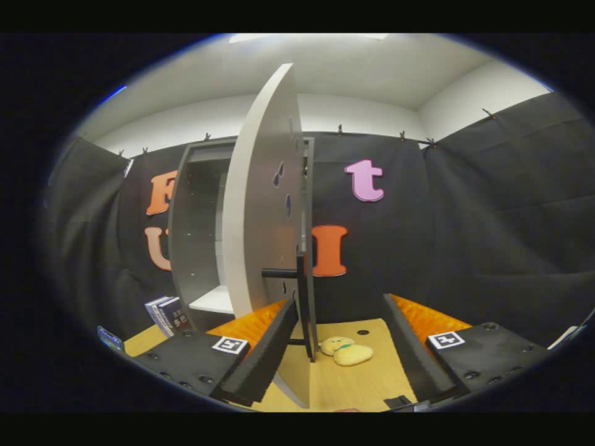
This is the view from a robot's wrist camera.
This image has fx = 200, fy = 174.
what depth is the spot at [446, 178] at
It's roughly 89.8 cm from the lens.
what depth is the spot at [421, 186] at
It's roughly 101.6 cm from the lens.
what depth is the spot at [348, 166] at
It's roughly 105.4 cm from the lens.
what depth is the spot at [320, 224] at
It's roughly 101.8 cm from the lens.
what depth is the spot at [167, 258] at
It's roughly 103.0 cm from the lens.
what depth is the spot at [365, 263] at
It's roughly 97.8 cm from the lens.
